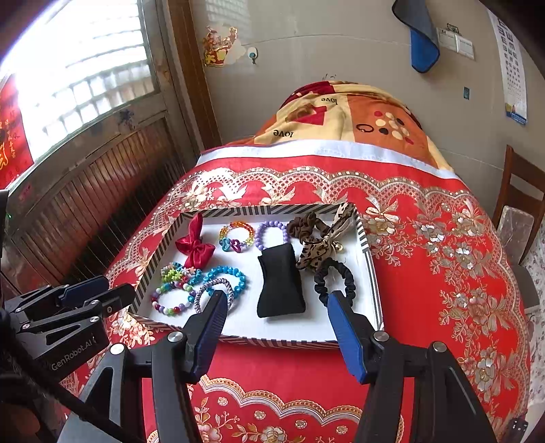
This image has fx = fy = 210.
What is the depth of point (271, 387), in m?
0.19
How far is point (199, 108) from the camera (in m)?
0.68
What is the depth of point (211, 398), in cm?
18.7
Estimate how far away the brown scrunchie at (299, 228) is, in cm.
34.4
